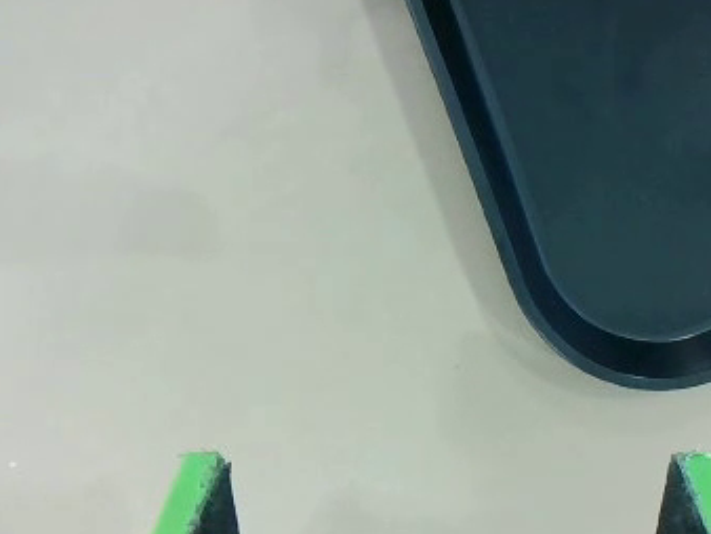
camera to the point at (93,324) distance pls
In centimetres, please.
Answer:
26.8 cm
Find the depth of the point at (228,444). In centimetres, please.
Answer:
27.4 cm
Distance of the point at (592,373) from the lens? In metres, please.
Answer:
0.244 m
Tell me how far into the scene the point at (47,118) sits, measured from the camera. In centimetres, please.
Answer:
25.5 cm
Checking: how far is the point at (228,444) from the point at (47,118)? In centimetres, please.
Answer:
13.5 cm
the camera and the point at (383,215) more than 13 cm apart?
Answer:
Yes
